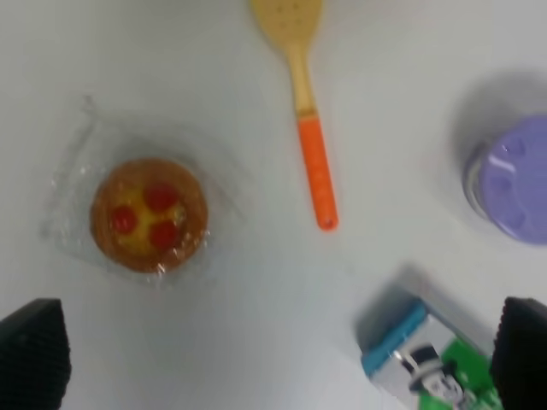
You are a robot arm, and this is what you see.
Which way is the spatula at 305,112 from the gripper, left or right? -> right
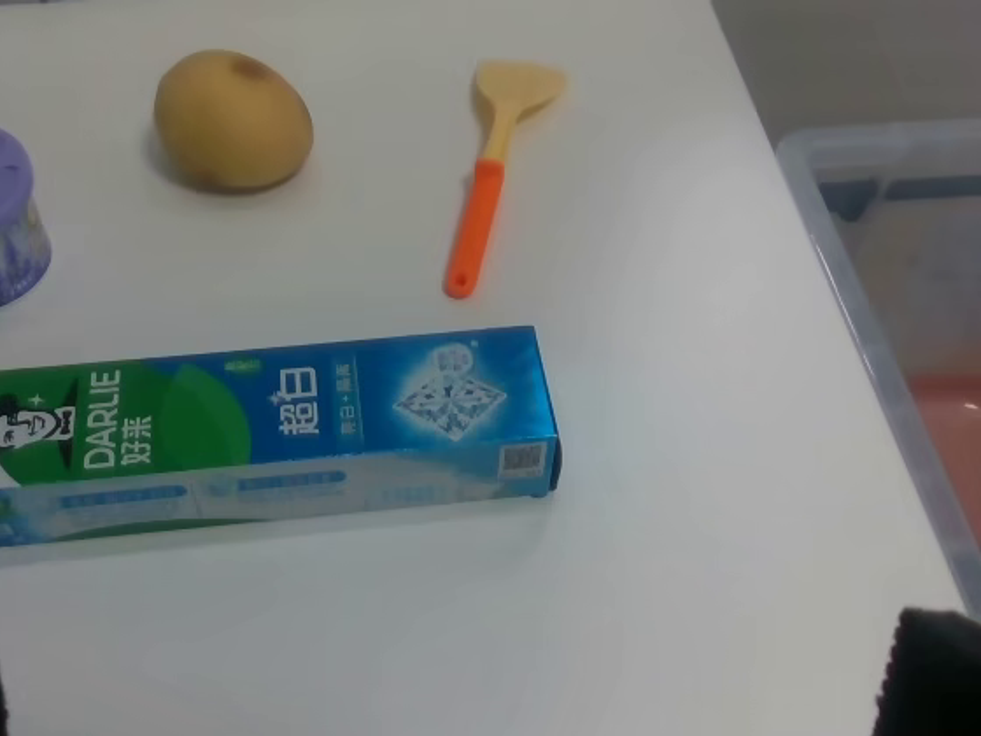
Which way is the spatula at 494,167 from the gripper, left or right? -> right
